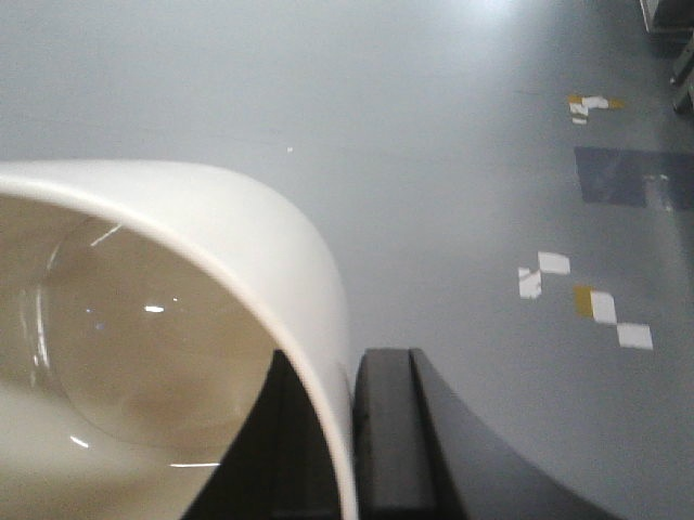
The distance between the lens and the surface at column 547, row 151 is 5 feet.
Looking through the camera, the surface at column 406, row 89 is about 5 feet away.
The distance from the camera to the surface at column 343, row 28 is 6 feet.
The direct distance between the surface at column 547, row 151 and the surface at column 343, row 28 works out to 3 feet.
